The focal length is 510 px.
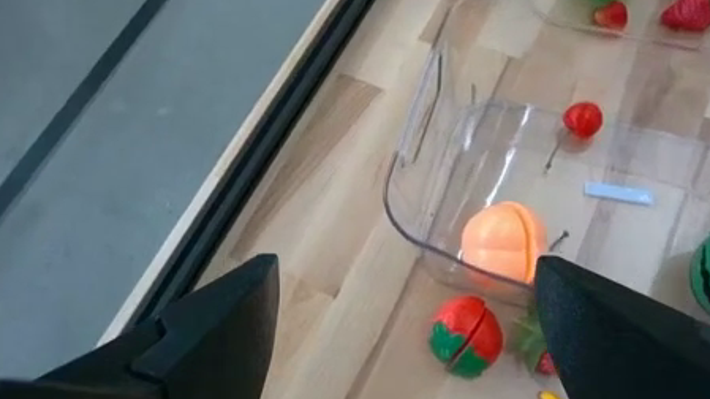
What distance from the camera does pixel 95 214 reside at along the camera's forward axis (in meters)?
1.423

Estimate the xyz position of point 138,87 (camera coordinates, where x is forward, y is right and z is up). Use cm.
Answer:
(156.7, -66.5, 34.3)

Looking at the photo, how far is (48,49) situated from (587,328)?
6.578ft

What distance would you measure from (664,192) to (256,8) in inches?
58.33

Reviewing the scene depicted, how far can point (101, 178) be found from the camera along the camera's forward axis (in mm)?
1465

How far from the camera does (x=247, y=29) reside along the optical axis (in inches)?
61.91

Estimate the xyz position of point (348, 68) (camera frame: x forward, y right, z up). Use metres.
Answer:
(0.423, -0.005, 0.108)

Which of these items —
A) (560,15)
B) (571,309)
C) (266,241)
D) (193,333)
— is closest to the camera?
(193,333)

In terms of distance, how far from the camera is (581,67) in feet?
1.276

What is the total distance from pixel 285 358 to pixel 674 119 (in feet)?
1.055

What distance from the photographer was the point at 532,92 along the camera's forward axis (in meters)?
0.388

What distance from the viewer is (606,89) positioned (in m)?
0.379

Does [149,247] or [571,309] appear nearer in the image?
[571,309]

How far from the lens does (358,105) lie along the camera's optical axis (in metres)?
0.408

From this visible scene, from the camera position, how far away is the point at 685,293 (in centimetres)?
31.8

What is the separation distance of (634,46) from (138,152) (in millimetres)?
1373

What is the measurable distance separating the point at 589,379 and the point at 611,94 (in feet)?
1.135

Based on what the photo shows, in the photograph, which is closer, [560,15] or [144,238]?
[560,15]

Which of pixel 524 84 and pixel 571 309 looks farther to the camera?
pixel 524 84

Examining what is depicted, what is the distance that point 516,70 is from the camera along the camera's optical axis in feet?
1.302

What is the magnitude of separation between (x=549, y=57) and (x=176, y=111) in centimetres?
130.6

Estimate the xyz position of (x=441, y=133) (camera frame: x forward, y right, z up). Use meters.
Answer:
(0.387, 0.066, 0.050)

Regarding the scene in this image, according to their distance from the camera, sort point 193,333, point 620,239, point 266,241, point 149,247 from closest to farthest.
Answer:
point 193,333 → point 620,239 → point 266,241 → point 149,247
